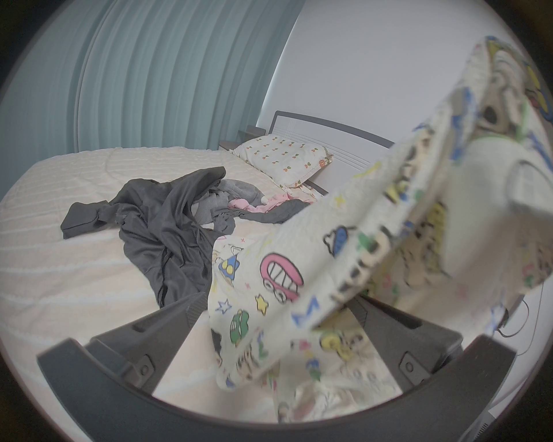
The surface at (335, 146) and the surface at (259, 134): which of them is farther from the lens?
surface at (259, 134)
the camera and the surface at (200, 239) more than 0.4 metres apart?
No.
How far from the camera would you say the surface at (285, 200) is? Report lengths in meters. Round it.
0.51
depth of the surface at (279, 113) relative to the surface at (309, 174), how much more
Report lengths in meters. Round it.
0.31
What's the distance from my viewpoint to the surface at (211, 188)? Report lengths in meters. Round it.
0.41
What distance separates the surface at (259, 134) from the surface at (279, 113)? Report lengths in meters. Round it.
0.28
